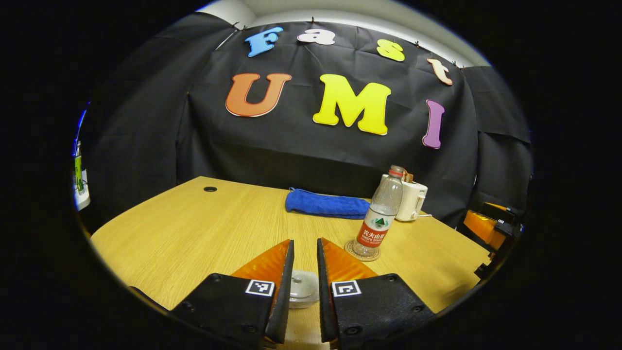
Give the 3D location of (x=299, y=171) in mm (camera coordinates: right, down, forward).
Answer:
(-39, -29, 645)

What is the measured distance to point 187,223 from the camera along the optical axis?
0.267 m

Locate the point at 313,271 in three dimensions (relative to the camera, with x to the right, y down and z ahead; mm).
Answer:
(8, 183, 220)

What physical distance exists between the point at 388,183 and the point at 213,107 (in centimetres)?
79.0

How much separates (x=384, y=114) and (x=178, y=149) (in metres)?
1.022

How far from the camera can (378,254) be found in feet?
0.919

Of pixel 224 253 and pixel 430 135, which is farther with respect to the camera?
pixel 430 135

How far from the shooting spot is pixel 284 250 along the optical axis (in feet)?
0.390

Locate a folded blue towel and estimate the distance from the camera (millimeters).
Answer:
(325, 204), 497 millimeters

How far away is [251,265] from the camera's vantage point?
0.292 ft

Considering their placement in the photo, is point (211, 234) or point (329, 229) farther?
point (329, 229)

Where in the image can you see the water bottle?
[379,218]

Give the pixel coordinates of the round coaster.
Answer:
(374, 257)

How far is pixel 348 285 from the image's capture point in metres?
0.063

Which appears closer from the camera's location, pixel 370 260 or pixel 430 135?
pixel 370 260

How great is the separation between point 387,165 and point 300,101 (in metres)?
0.502

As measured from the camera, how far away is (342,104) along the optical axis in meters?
0.594

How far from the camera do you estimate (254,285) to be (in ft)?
0.197

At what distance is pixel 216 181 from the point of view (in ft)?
1.979

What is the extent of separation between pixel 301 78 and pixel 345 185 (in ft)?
1.968
